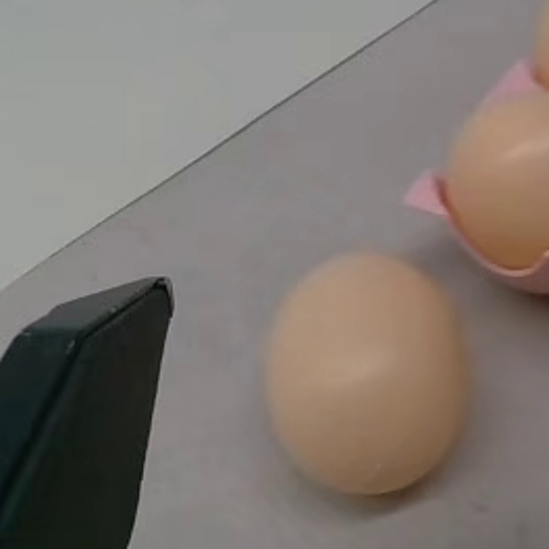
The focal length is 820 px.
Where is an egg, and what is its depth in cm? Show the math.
Location: (367, 346)
Endpoints: (367, 254), (367, 493)
Apparent size = 493 - 254 = 239 px
True size ≈ 4.5 cm
Depth = focal length · true size / apparent size = 820 · 4.5 / 239 = 15.4 cm
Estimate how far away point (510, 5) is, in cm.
29.5
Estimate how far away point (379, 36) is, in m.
0.288
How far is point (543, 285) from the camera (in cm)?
17.5
